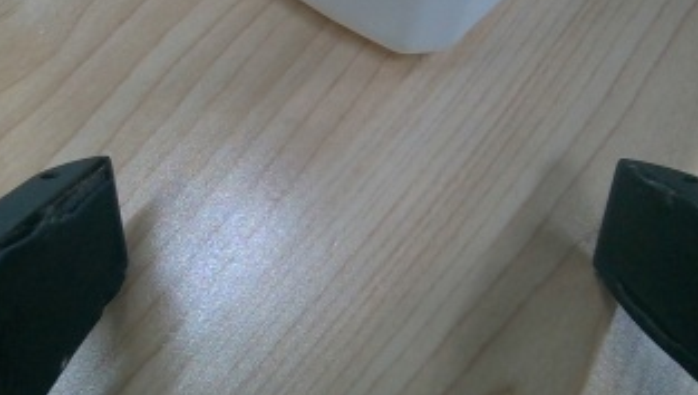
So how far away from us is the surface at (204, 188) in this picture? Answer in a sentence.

Seen from the camera, the surface at (204, 188) lies at a depth of 10.3 cm.

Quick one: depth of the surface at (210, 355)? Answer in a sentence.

From the viewpoint of this photo, the surface at (210, 355) is 9.1 cm away.

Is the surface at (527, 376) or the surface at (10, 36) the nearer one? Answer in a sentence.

Between the surface at (527, 376) and the surface at (10, 36), the one more in the foreground is the surface at (527, 376).

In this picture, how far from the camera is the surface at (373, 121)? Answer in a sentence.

Relative to the camera, the surface at (373, 121) sits at a depth of 11.1 cm.

